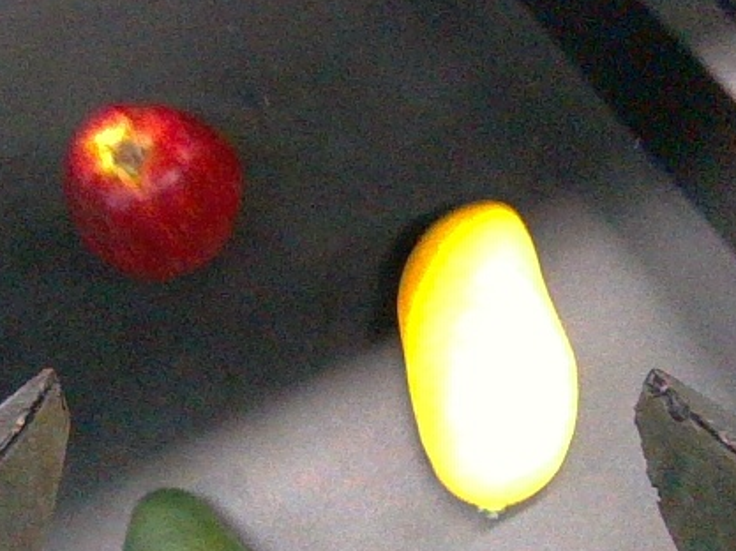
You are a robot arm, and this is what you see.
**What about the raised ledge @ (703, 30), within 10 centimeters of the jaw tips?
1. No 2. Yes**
1

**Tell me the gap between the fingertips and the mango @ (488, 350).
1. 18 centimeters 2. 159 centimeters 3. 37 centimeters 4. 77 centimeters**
1

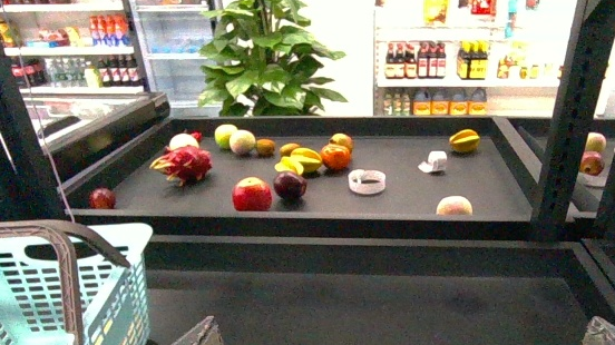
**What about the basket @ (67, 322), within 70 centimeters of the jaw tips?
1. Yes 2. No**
1

